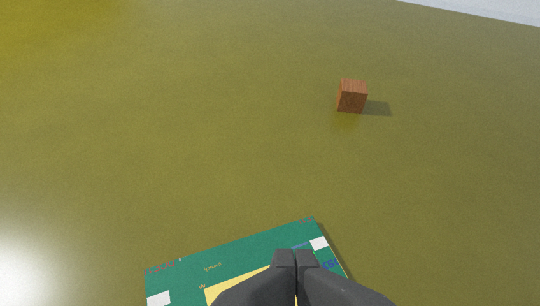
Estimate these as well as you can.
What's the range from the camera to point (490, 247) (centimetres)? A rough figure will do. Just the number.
29
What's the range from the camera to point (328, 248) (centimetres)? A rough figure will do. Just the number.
27
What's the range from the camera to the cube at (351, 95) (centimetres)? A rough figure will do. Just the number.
43
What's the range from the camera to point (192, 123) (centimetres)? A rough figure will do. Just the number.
41
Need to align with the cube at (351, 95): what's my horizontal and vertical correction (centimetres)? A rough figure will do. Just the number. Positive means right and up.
[11, 15]
